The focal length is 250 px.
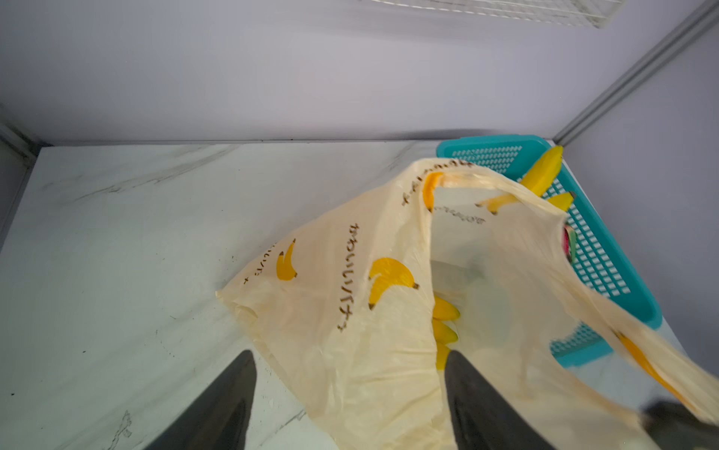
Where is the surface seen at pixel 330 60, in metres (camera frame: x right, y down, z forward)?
(-0.039, -0.248, 0.417)

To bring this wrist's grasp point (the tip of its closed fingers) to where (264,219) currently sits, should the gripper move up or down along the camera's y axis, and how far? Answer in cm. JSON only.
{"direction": "up", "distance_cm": 5.4}

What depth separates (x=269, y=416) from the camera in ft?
1.067

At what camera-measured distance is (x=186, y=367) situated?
1.085 ft

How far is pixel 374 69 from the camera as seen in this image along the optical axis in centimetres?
44.4

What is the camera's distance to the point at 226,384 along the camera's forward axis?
76 mm

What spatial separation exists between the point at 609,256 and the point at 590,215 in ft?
0.226

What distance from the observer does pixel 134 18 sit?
32.3 centimetres

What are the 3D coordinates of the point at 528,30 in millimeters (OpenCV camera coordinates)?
(307, -312, 442)

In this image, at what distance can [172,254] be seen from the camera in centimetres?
38.6

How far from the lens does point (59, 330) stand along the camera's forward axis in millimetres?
322

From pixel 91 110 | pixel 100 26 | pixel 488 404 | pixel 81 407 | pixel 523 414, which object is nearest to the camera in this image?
pixel 488 404

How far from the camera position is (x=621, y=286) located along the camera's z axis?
416 millimetres

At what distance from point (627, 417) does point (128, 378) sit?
0.471 m

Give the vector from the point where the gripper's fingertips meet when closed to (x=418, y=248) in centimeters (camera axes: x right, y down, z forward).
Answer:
(5.3, -3.1, 10.8)

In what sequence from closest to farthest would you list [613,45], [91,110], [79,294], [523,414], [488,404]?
[488,404] → [523,414] → [79,294] → [91,110] → [613,45]

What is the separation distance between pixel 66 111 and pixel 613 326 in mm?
692

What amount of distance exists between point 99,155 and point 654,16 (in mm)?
1017

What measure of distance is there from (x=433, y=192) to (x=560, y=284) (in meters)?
0.110

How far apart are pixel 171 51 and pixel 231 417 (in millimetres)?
458

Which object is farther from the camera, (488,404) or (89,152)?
(89,152)

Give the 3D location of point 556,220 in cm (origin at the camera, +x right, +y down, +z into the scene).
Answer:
(15.9, -0.1, 19.7)

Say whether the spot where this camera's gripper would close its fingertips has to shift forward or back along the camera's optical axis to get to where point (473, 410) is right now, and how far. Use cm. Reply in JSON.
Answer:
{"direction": "back", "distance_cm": 2.0}

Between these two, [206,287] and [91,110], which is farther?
[91,110]

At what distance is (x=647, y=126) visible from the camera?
559mm

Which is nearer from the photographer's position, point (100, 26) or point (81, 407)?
point (81, 407)

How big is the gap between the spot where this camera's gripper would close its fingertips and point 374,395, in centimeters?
11.0
